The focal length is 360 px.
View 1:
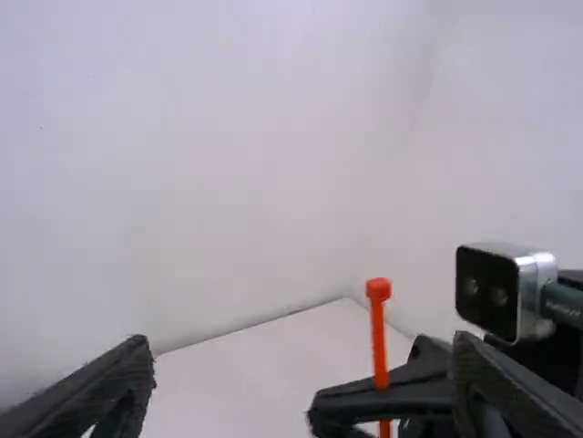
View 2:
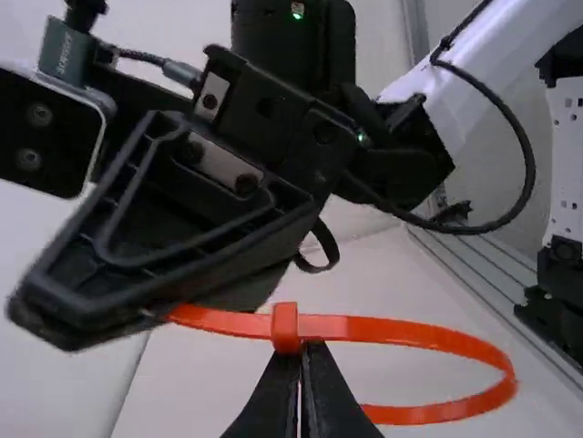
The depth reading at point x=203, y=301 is 3.6 in.
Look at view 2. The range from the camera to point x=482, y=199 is 39.1 in.
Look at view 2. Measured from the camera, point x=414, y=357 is 22.3 in away.
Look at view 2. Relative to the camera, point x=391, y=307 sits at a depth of 27.3 in.
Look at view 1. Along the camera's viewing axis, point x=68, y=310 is 18.5 in out.
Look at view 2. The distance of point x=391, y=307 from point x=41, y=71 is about 26.2 in.
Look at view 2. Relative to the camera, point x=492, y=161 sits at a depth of 37.9 in.
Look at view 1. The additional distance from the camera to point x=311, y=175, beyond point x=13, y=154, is 14.5 in.
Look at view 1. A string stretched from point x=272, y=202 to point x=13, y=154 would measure 15.8 in.
